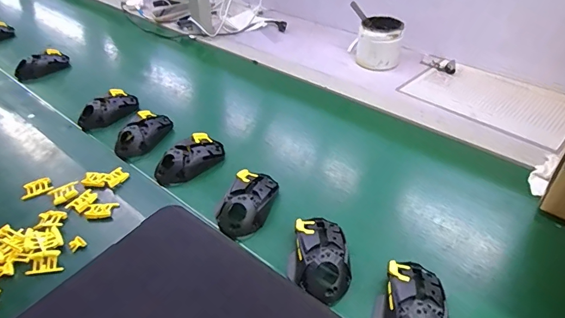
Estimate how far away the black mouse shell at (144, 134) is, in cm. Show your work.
Endpoints: (114, 148), (173, 123)
True size ≈ 11.3 cm
Apparent size = √((173 - 114)² + (148 - 123)²) = 64 px
Focal length ≈ 400 px
Depth = focal length · true size / apparent size = 400 · 11.3 / 64 = 70.6 cm
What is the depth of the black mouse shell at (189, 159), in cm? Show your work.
Endpoints: (156, 180), (220, 142)
True size ≈ 12.0 cm
Apparent size = √((220 - 156)² + (180 - 142)²) = 74 px
Depth = focal length · true size / apparent size = 400 · 12.0 / 74 = 64.9 cm
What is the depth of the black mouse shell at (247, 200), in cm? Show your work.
Endpoints: (262, 173), (230, 238)
True size ≈ 10.2 cm
Apparent size = √((262 - 230)² + (238 - 173)²) = 72 px
Depth = focal length · true size / apparent size = 400 · 10.2 / 72 = 56.7 cm
